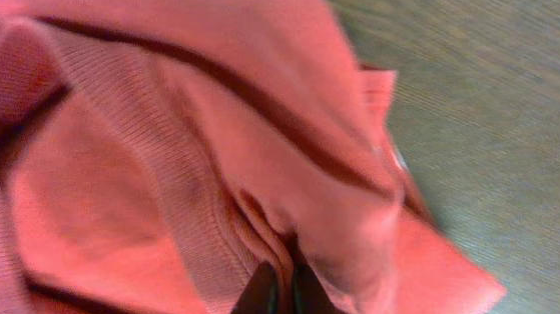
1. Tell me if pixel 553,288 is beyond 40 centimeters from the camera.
Nope.
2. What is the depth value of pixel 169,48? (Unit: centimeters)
10.7 centimeters.
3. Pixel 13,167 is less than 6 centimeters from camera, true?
Nope.
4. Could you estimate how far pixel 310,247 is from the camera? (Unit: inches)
4.2 inches.
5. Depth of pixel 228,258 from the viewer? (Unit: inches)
4.3 inches.
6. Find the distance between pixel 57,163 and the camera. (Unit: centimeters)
12.1 centimeters.
